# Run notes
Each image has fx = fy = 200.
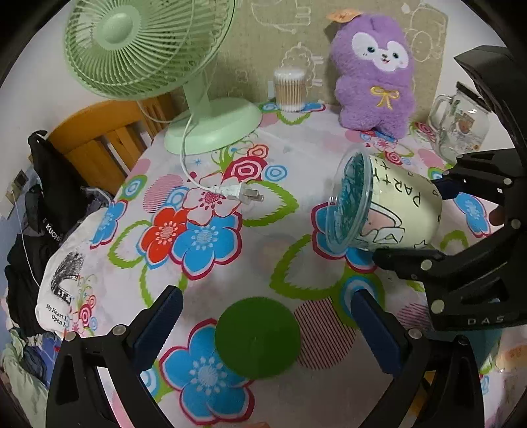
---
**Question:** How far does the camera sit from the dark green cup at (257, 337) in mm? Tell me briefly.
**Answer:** Roughly 101 millimeters.

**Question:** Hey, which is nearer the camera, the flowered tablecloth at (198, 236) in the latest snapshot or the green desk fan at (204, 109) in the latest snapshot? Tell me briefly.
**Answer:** That's the flowered tablecloth.

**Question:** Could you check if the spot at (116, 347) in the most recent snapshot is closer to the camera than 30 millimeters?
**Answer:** no

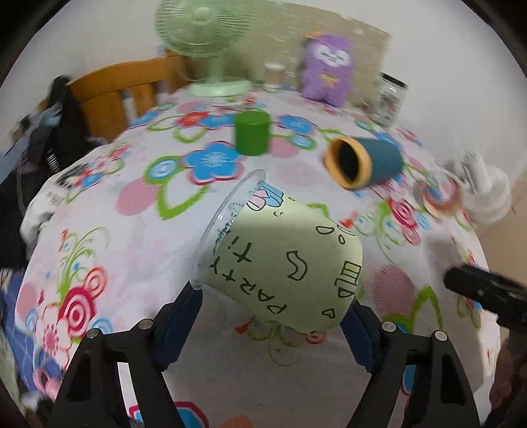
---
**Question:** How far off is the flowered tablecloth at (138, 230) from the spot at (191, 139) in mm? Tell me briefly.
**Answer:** About 169 millimeters.

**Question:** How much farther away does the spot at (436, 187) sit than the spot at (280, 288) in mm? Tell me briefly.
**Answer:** Around 212 millimeters deeper.

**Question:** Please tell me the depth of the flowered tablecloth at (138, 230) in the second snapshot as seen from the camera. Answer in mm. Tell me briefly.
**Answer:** About 173 millimeters from the camera.

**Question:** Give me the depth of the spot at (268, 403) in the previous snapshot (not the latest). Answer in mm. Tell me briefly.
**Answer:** It's about 111 millimeters away.

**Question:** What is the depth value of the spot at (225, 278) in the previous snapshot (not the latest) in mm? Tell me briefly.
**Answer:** 171 millimeters, roughly.

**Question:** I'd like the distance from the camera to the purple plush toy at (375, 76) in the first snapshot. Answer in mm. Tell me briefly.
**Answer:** Looks like 189 millimeters.

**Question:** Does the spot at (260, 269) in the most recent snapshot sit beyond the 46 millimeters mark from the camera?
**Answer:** yes

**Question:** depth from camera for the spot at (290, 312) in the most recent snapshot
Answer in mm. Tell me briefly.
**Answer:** About 82 millimeters.

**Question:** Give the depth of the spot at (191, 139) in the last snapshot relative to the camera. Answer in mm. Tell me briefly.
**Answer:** It's roughly 271 millimeters from the lens.

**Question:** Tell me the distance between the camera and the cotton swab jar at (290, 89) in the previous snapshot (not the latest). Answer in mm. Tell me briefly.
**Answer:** Roughly 277 millimeters from the viewpoint.

